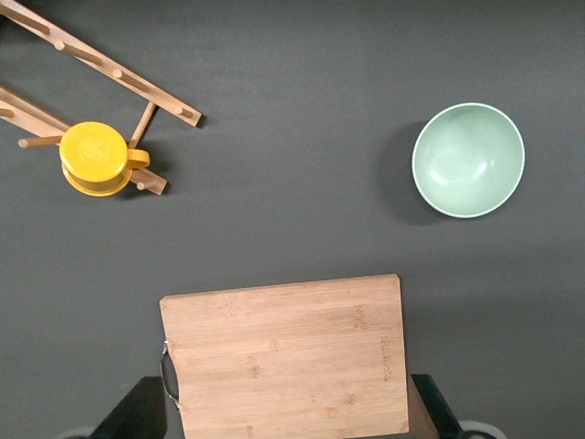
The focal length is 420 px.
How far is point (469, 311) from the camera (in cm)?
58.9
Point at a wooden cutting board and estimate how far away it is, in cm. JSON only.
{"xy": [281, 364], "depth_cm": 59.0}
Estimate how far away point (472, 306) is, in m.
0.588
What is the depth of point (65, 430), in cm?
62.8
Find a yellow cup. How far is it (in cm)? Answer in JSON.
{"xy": [99, 163], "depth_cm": 44.8}
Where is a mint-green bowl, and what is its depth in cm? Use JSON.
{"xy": [468, 158], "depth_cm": 53.6}
